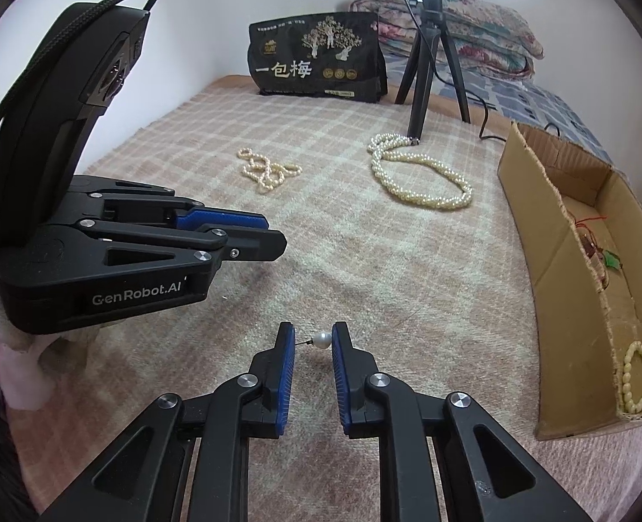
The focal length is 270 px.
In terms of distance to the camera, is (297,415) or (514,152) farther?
(514,152)

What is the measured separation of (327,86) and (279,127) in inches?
5.14

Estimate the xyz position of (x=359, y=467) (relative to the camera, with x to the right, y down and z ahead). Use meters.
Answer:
(0.019, 0.094, 0.094)

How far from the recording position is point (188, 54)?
390mm

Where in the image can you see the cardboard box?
(577, 242)

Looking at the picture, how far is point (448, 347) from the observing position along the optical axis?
0.412 feet

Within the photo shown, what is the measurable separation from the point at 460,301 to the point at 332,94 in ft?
1.180

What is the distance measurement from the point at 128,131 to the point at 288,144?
1.253ft

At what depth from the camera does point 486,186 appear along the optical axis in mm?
209

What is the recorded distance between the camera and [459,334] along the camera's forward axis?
5.08 inches

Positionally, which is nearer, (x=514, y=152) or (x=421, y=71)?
(x=514, y=152)

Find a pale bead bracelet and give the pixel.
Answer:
(637, 378)

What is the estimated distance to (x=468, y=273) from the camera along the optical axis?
153 millimetres

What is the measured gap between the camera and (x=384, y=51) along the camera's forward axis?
0.763 meters

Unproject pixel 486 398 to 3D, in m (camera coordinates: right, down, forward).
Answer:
(0.087, 0.071, 0.105)

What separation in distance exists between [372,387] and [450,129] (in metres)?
0.330

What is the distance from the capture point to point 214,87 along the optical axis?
0.474 meters

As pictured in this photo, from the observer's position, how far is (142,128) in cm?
38.5

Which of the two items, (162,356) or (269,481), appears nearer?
(269,481)
